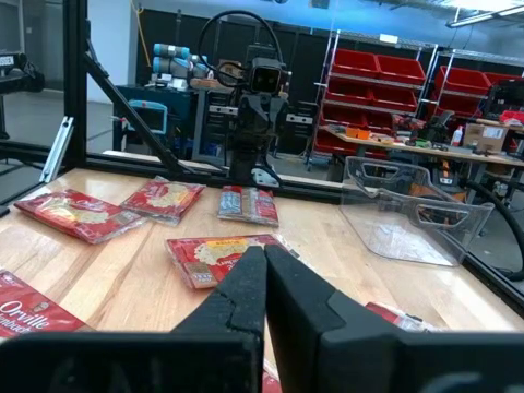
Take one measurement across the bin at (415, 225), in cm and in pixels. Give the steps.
Physical span ≈ 22.9 cm
Edges: (341, 203), (484, 223)
Span in the image = √((484 - 341)² + (223 - 203)²) = 144 px
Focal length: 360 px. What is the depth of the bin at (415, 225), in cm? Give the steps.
Distance from the camera = focal length × physical span / span in the image = 360 × 22.9 / 144 = 57.2 cm
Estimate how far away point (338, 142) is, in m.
3.432
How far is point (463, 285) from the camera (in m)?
0.488
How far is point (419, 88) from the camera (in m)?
3.651
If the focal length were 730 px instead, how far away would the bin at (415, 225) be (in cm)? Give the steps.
Distance from the camera = focal length × physical span / span in the image = 730 × 22.9 / 144 = 116.1 cm
